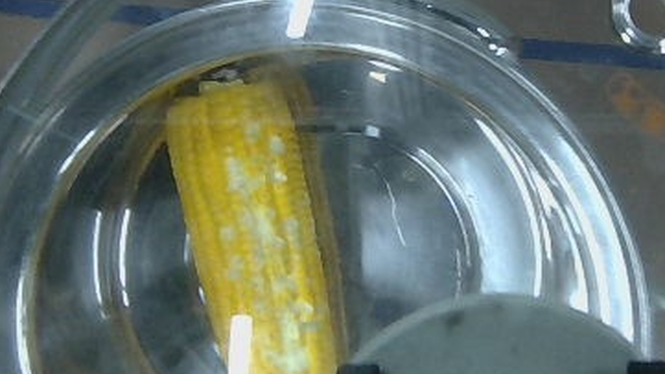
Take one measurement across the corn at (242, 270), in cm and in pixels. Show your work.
Physical size ≈ 4.3 cm
Opposite edges: (200, 280), (318, 253)
Size in the image = √((318 − 200)² + (280 − 253)²) = 121 px
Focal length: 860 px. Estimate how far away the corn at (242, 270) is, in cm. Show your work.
Distance from the camera = focal length × physical size ÷ size in the image = 860 × 4.3 ÷ 121 = 30.6 cm
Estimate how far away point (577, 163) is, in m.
0.285
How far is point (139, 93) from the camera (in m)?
0.208
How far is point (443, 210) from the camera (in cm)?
33.2
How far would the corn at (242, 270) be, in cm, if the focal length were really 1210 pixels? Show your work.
Distance from the camera = focal length × physical size ÷ size in the image = 1210 × 4.3 ÷ 121 = 43.0 cm
